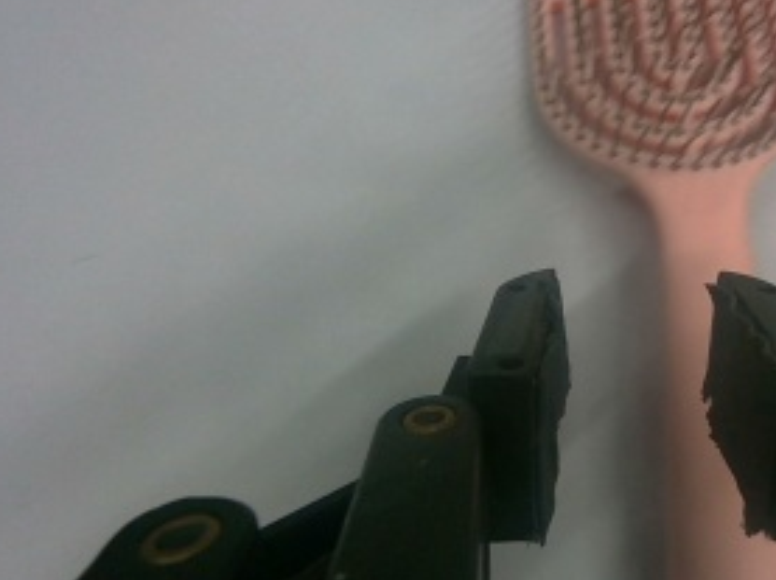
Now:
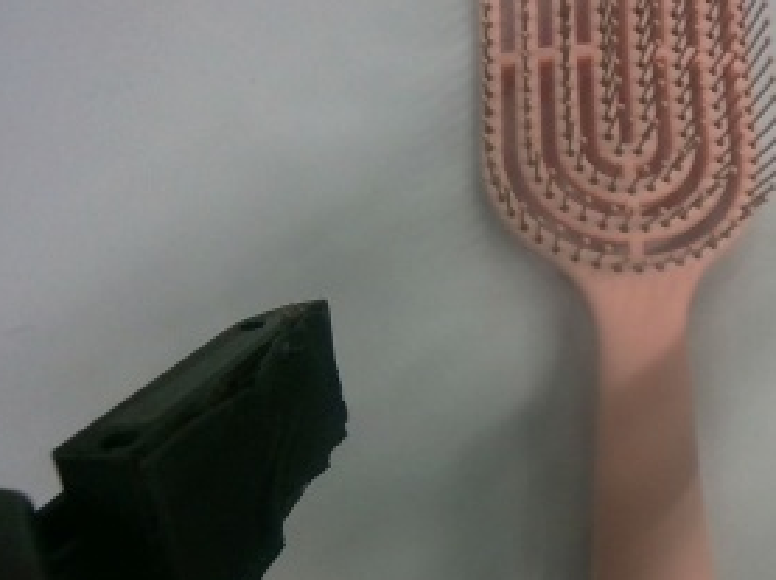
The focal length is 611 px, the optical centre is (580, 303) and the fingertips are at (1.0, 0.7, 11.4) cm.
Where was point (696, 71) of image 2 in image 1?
out of view
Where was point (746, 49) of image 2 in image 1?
out of view
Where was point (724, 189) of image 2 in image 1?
[772, 93]
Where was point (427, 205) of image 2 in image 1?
[482, 132]
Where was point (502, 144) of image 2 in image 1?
[555, 70]
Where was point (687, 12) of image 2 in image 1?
out of view
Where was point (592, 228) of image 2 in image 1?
[646, 135]
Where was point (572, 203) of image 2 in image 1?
[627, 114]
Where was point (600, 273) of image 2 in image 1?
[659, 171]
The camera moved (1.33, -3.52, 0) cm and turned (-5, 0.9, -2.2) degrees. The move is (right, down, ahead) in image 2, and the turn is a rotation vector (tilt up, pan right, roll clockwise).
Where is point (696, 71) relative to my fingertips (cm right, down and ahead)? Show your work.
Match in image 1: out of view, so can't triangulate
Depth by eye ≈ 15.7 cm
Right of the camera = (x - centre x) × depth / focal length = (696 - 580) × 15.7 / 611 = 3.0 cm
Down from the camera = (y - centre y) × depth / focal length = (71 - 303) × 15.7 / 611 = -6.0 cm
From the fingertips = (right, down, depth) - fingertips = (3.0, -6.0, 15.7) - (1.0, 0.7, 11.4) = (2.0, -6.7, 4.3) cm
Between the fingers? no
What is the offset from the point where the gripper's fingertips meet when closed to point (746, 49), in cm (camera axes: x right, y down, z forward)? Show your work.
Match in image 1: out of view, so can't triangulate
Depth by eye ≈ 16.6 cm
Right of the camera = (x - centre x) × depth / focal length = (746 - 580) × 16.6 / 611 = 4.5 cm
Down from the camera = (y - centre y) × depth / focal length = (49 - 303) × 16.6 / 611 = -6.9 cm
From the fingertips = (right, down, depth) - fingertips = (4.5, -6.9, 16.6) - (1.0, 0.7, 11.4) = (3.5, -7.6, 5.2) cm
Between the fingers? no
